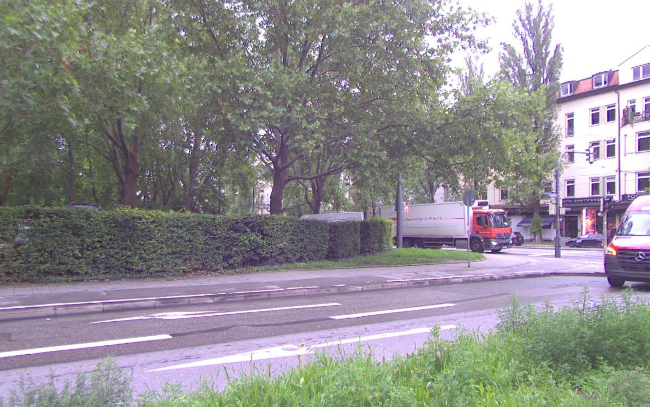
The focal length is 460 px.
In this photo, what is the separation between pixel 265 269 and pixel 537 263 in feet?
37.5

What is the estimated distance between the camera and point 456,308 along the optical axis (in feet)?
28.4

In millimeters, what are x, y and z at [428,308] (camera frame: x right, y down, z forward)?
(1943, 1906, 8751)

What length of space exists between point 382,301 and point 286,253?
701 centimetres

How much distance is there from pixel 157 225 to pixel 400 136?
9568 mm

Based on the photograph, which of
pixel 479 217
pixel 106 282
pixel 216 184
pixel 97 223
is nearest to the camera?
pixel 106 282

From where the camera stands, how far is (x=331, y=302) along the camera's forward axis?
940 centimetres

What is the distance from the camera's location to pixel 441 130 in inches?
757

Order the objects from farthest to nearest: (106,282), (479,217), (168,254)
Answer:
1. (479,217)
2. (168,254)
3. (106,282)

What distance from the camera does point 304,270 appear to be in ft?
47.1

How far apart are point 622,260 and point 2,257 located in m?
16.1

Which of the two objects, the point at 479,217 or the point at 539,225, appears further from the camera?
the point at 539,225

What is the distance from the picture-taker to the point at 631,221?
48.5ft

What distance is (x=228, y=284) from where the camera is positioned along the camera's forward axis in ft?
36.3

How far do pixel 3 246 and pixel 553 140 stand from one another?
6174cm

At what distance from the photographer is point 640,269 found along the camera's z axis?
12637mm

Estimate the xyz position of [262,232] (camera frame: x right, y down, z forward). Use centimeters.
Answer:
(-213, 96, 1526)

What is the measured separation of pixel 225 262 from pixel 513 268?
10128mm

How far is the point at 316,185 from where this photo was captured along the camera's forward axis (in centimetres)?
3445

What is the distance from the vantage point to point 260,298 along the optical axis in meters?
9.91

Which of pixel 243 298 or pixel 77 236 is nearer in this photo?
pixel 243 298

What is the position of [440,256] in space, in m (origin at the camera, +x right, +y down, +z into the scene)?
(5.04, 2.23, 20.52)

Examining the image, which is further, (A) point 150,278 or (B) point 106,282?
(A) point 150,278
